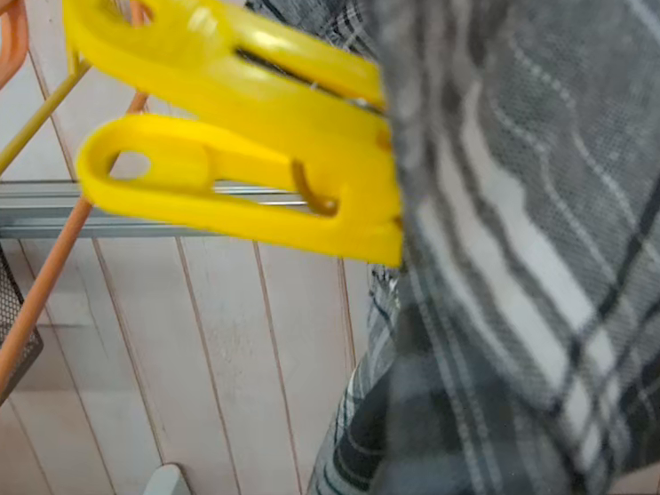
<question>Range to the surface at (86, 263) in mm?</question>
<answer>604 millimeters</answer>
<question>Work out how far the surface at (86, 263) is from the surface at (398, 475). Give it in mm.</question>
<answer>582 millimeters</answer>
<question>Tell me how far into the scene the surface at (87, 416) sits, measured from the camera. Give it in mm.</question>
<answer>729 millimeters</answer>
<question>How much more remote from the camera is the surface at (201, 271) than the surface at (508, 483) in mm?</question>
<answer>523 millimeters</answer>
